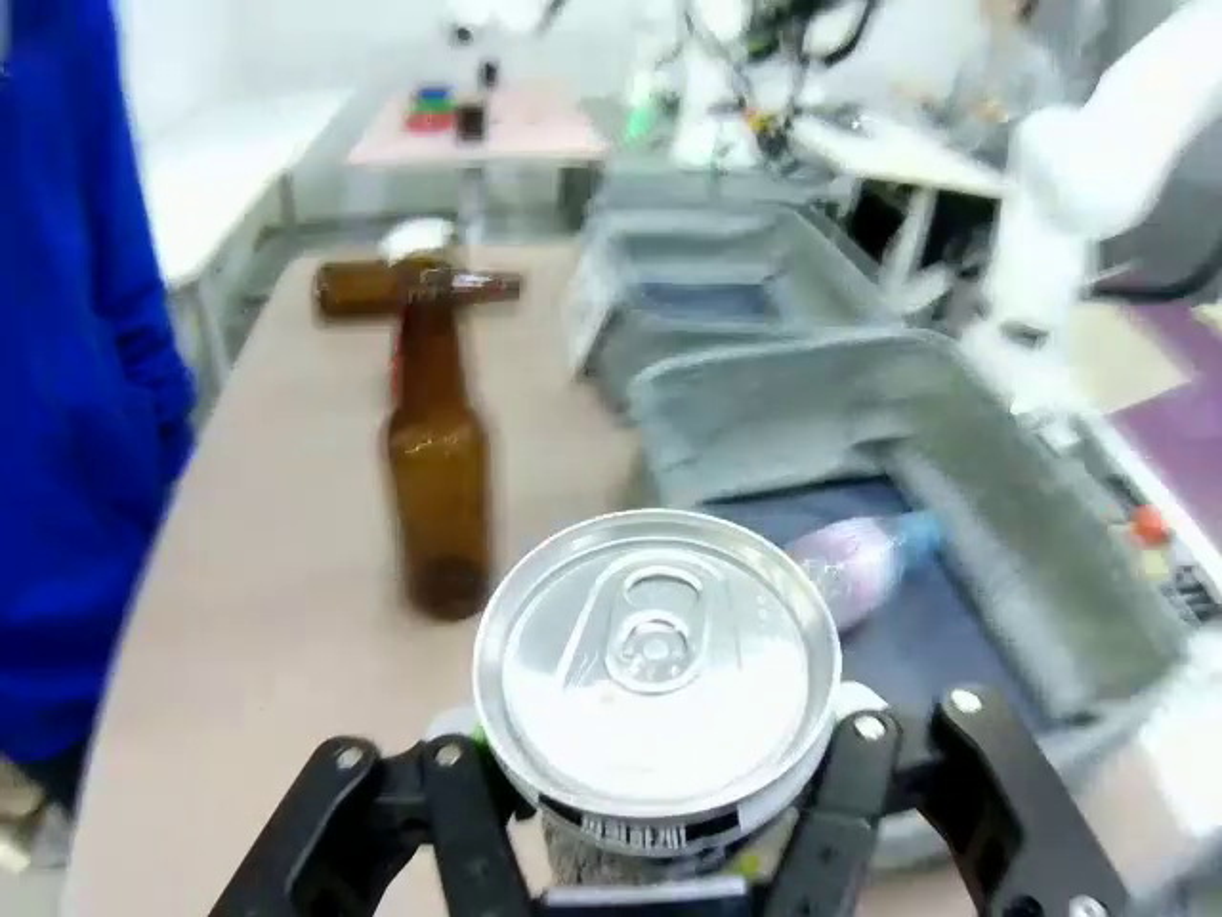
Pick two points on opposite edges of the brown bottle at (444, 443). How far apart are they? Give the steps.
Real size ~ 4.6 cm
Edges: (386, 438), (487, 448)
Size in pixels = sqrt((487 - 386)**2 + (448 - 438)**2) = 101 px
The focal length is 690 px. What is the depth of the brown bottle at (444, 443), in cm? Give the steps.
Depth = focal length * real size / size in pixels = 690 * 4.6 / 101 = 31.4 cm
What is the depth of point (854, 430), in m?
0.460
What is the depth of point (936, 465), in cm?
44.0
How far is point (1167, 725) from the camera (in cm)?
46.3
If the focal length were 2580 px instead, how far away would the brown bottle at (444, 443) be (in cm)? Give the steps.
Depth = focal length * real size / size in pixels = 2580 * 4.6 / 101 = 117.5 cm
